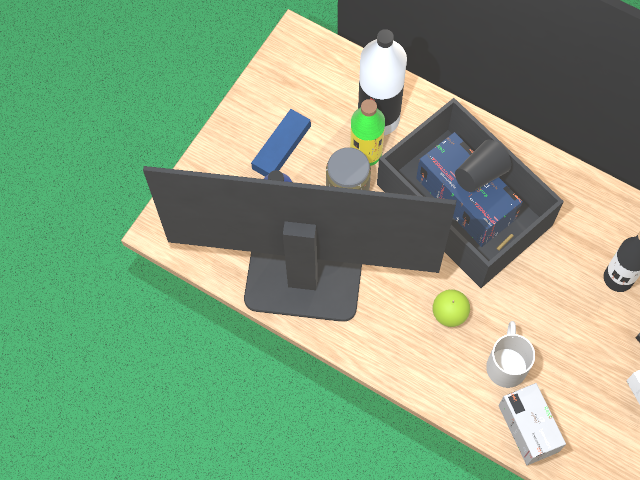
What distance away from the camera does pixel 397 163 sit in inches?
90.84

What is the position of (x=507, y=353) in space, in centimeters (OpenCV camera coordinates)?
(35.7, 21.6, 220.0)

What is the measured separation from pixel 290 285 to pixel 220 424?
863 mm

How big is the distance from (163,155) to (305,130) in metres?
0.993

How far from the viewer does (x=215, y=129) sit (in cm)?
238.9

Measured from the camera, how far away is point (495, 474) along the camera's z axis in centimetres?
292.6

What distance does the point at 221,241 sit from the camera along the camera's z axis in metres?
2.138

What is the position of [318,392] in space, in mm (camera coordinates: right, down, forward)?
(-4, 397, 3009)

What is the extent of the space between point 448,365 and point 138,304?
1.169 meters

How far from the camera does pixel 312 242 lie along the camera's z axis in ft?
6.607

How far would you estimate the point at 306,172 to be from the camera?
92.54 inches

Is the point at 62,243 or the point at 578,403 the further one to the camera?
the point at 62,243

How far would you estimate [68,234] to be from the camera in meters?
3.183

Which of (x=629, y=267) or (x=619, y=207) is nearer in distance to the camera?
(x=629, y=267)

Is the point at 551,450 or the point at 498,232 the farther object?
the point at 498,232

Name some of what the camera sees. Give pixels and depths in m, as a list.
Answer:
- monitor [301,235]: 1.996 m

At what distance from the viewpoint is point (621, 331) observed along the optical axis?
7.277 feet

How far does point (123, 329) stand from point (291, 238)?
119.5 cm
